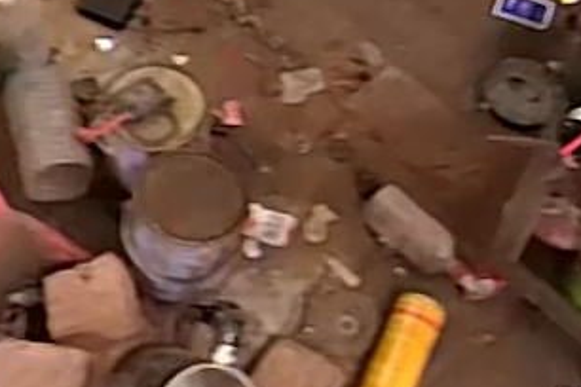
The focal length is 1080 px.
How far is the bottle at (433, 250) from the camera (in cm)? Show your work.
Opposite edges: (367, 196), (488, 299)
Physical span ≈ 23.2 cm
Span in pixels = √((488 - 367)² + (299 - 196)²) = 159 px
Depth = focal length × physical span / span in pixels = 1080 × 23.2 / 159 = 157.6 cm
